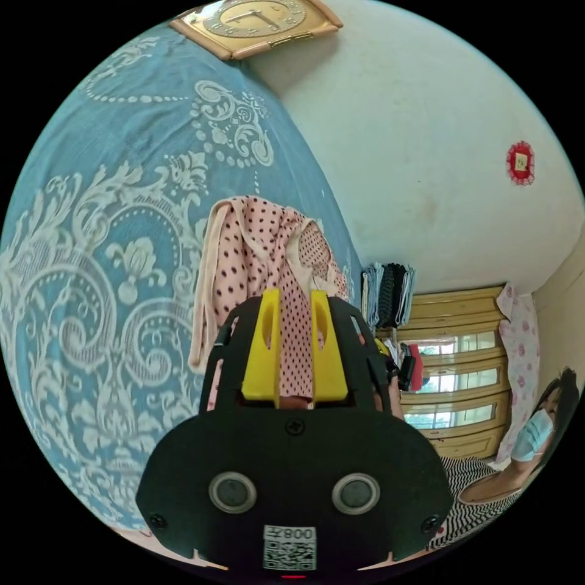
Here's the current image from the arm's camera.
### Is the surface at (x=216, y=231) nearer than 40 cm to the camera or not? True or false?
True.

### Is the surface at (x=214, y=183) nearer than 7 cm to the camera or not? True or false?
False.

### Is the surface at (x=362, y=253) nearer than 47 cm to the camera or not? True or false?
False.

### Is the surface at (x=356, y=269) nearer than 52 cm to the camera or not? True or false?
False.

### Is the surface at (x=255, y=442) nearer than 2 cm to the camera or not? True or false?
False.

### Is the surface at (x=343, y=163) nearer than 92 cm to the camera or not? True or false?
True.

